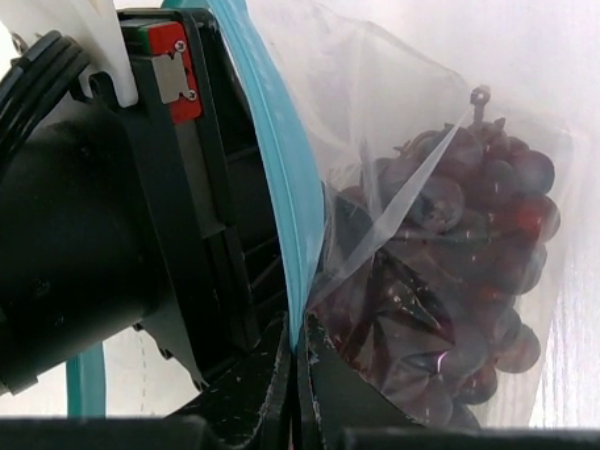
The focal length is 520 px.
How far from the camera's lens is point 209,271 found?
0.429ft

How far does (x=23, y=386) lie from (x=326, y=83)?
0.195 meters

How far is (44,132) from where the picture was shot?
4.96 inches

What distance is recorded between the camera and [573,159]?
0.240m

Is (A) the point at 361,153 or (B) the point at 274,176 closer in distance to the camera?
(B) the point at 274,176

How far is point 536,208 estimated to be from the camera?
0.759ft

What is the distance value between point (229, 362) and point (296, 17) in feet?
0.632

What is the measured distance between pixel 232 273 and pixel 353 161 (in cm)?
12.7

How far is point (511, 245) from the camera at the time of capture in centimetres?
23.0

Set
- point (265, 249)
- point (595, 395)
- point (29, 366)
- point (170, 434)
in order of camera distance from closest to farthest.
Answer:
1. point (170, 434)
2. point (29, 366)
3. point (265, 249)
4. point (595, 395)

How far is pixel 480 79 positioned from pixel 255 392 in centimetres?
21.4

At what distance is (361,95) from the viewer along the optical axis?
0.848 ft

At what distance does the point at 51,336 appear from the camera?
12.0cm

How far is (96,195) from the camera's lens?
0.122 m

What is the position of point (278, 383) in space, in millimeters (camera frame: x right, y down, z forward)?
(-4, 28, 91)

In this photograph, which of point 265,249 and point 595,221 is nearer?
point 265,249

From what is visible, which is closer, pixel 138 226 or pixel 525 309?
pixel 138 226

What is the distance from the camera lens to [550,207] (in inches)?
9.14

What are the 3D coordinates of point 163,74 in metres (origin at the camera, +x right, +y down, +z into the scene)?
(-0.029, -0.032, 0.111)

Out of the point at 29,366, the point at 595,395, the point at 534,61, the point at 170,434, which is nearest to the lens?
the point at 170,434

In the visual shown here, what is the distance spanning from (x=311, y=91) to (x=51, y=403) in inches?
8.43

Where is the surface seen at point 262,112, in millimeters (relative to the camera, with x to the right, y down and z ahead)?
(-9, -28, 129)

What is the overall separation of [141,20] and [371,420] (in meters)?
0.095
